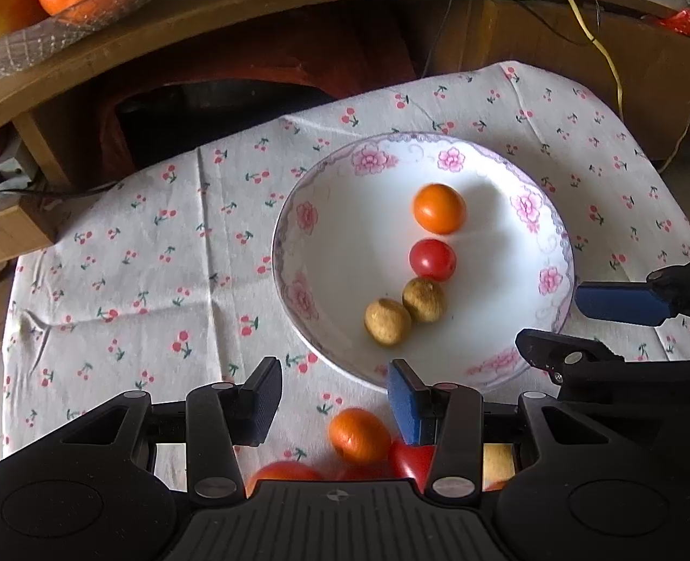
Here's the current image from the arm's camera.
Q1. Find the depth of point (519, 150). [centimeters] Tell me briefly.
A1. Point (519, 150) appears at a camera distance of 30.9 cm.

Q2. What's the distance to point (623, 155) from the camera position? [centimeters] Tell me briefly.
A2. The camera sees point (623, 155) at a depth of 30.2 cm.

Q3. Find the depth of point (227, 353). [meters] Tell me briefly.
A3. The camera sees point (227, 353) at a depth of 0.240 m.

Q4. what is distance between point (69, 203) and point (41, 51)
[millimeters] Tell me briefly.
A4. Point (69, 203) and point (41, 51) sit about 162 mm from each other.

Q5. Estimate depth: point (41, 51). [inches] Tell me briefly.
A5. Point (41, 51) appears at a camera distance of 6.9 in.

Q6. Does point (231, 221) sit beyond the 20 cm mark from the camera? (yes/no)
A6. yes

